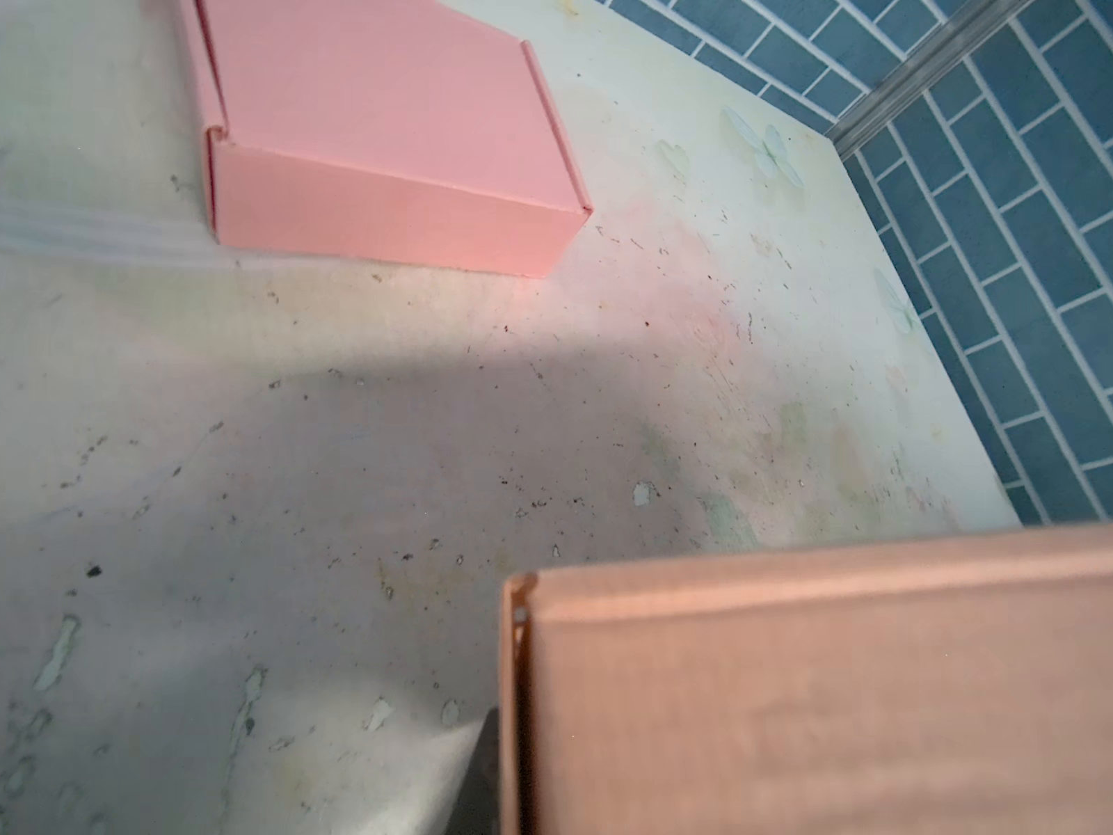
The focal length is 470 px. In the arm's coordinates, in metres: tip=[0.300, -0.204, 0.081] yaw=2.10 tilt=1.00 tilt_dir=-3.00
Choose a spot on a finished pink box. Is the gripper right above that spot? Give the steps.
Finished pink box: pixel (385, 143)
Going straight down, the gripper lands at: (404, 715)
Offset right in the image ~ -0.039 m
Offset up in the image ~ 0.175 m
Image right, in the arm's axes = (cos(yaw), sin(yaw)) = (cos(2.10), sin(2.10)) = (-0.505, 0.863)
Image up, in the arm's axes = (-sin(yaw), cos(yaw)) = (-0.863, -0.505)
Move = offset right * image right + offset up * image up = -0.039 * (-0.505, 0.863) + 0.175 * (-0.863, -0.505) = (-0.131, -0.122) m
Goal = tip + move = (0.300, -0.204) + (-0.131, -0.122) = (0.169, -0.326) m
Distance to move = sqrt((-0.131)**2 + (-0.122)**2) = 0.179 m
Lined up (within 0.02 m)? 0.179 >= 0.02, so no
